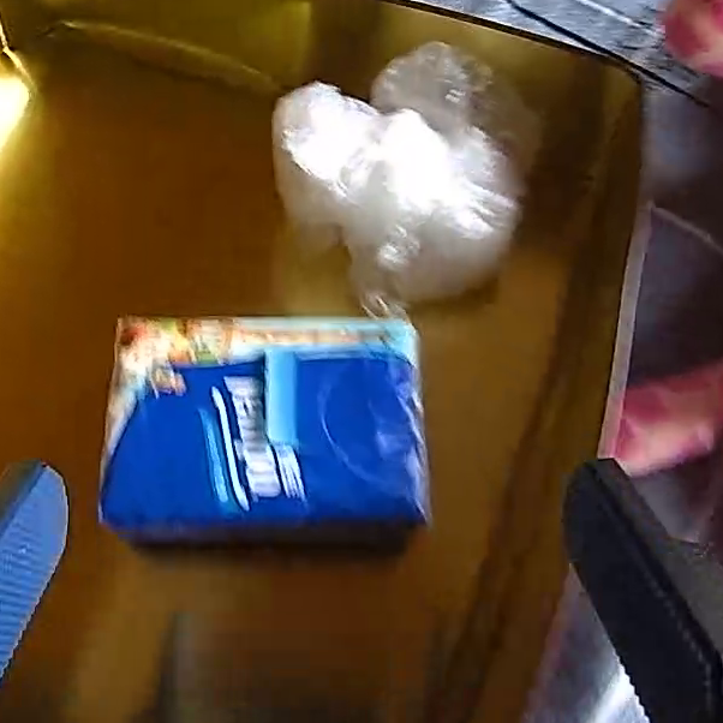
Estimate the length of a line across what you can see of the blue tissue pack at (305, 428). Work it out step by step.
Actual size ≈ 7.1 cm
Edge pixels: (107, 431), (422, 427)
Size in the image = √((422 − 107)² + (431 − 427)²) = 315 px
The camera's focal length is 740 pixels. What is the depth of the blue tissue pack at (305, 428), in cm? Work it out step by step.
Depth = focal length × actual size ÷ size in the image = 740 × 7.1 ÷ 315 = 16.7 cm
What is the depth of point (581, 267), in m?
0.212
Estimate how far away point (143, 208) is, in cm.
24.3
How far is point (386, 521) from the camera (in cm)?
15.4
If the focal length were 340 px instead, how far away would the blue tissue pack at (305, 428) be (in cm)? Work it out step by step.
Depth = focal length × actual size ÷ size in the image = 340 × 7.1 ÷ 315 = 7.7 cm
